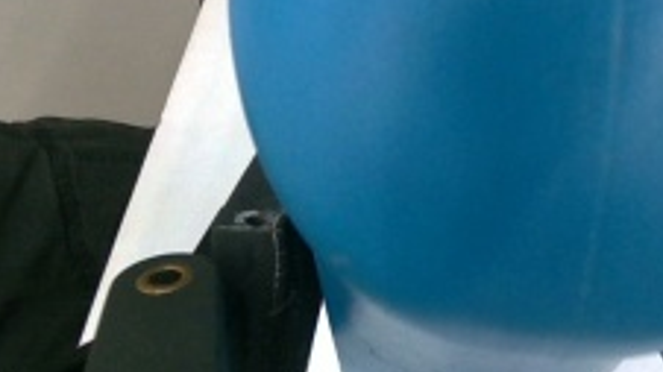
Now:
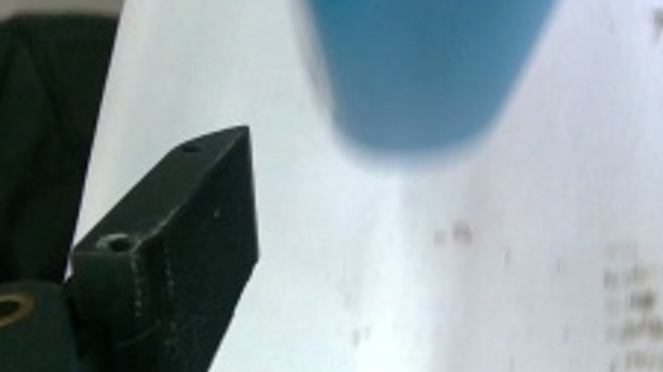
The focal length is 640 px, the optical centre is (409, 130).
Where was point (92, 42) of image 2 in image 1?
[112, 153]
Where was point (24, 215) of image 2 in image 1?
[13, 326]
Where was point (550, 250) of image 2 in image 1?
out of view
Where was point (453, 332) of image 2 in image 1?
out of view
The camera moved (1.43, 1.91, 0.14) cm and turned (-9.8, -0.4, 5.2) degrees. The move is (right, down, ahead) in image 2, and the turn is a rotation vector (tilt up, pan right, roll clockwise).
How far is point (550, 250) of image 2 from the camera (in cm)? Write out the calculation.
Match in image 1: out of view, so can't triangulate
Depth ≈ 27.1 cm
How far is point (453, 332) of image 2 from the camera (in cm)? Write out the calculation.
Match in image 1: out of view, so can't triangulate
Depth ≈ 25.9 cm
